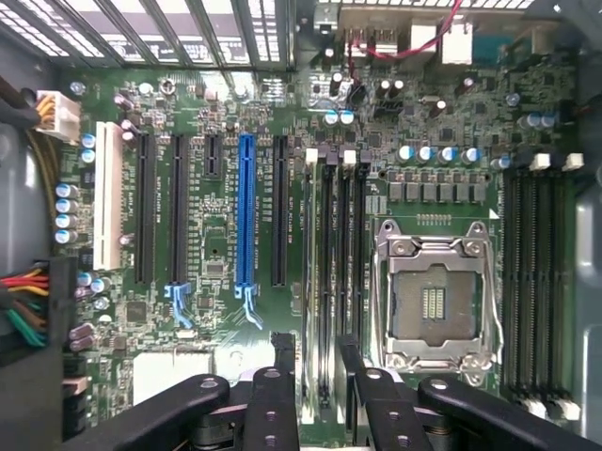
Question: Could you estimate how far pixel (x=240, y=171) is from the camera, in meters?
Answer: Approx. 0.216 m

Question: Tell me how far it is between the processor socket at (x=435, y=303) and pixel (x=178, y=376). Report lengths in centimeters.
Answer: Approx. 16.1 cm

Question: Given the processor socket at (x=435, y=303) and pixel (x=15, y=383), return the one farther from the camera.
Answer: The processor socket at (x=435, y=303)

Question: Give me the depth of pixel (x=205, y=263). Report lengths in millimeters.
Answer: Approx. 227 mm

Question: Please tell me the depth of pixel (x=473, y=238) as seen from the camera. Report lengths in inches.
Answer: Approx. 9.0 in

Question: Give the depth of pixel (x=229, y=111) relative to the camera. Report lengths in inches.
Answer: Approx. 9.0 in

